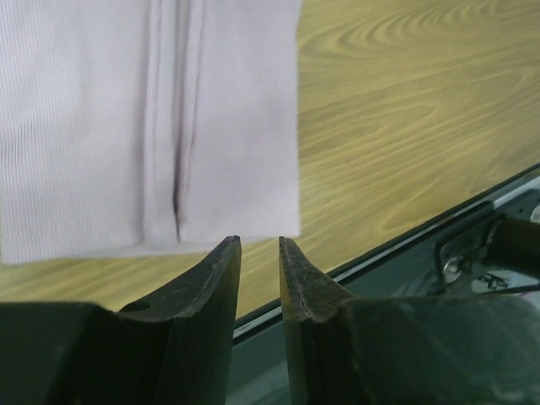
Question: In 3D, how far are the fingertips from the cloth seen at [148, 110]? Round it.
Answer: 0.12 metres

